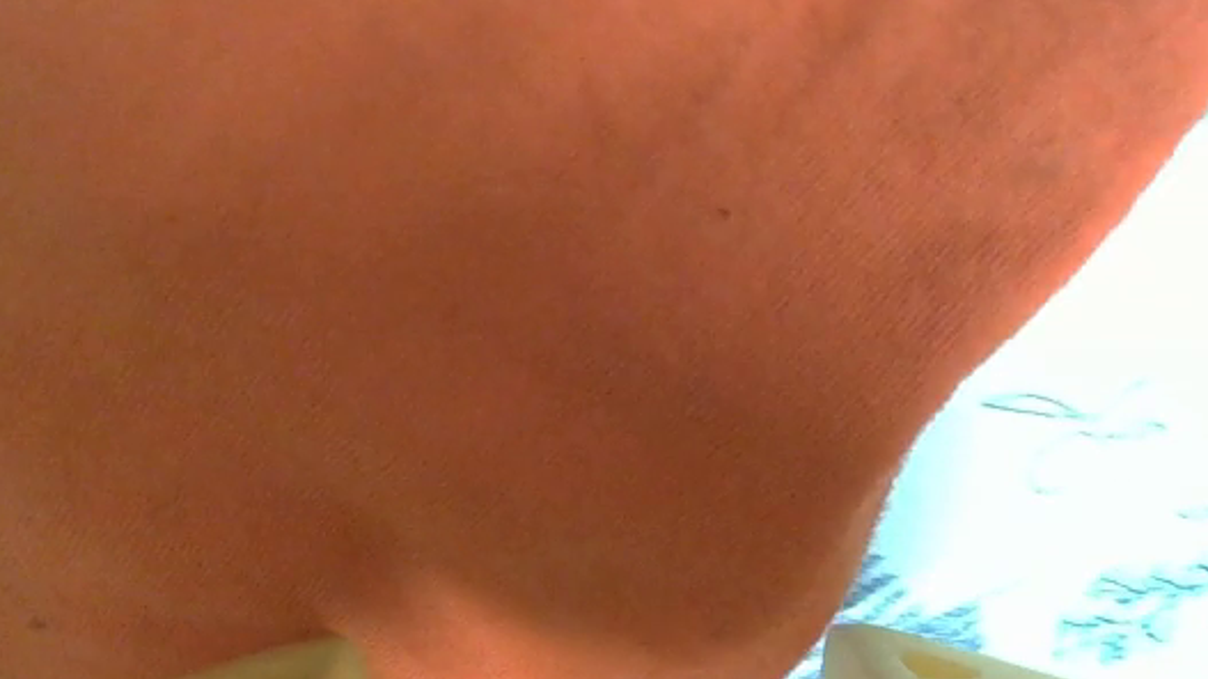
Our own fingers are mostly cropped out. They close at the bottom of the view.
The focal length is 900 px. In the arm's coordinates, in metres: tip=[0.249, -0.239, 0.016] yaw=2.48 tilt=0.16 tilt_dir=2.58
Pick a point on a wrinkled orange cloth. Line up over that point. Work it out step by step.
Wrinkled orange cloth: at (448, 230)
Spot straight below the gripper: (593, 667)
Offset right in the image ≈ -0.010 m
Offset up in the image ≈ 0.048 m
Image right, in the arm's axes = (cos(yaw), sin(yaw)) = (cos(2.48), sin(2.48)) = (-0.789, 0.614)
Image up, in the arm's axes = (-sin(yaw), cos(yaw)) = (-0.614, -0.789)
Move = offset right * image right + offset up * image up = -0.010 * (-0.789, 0.614) + 0.048 * (-0.614, -0.789) = (-0.022, -0.044) m
Goal = tip + move = (0.249, -0.239) + (-0.022, -0.044) = (0.227, -0.283) m
Length of the move = sqrt((-0.022)^2 + (-0.044)^2) = 0.049 m
Lined up before the move (within 0.02 m)? 0.049 >= 0.02, so no
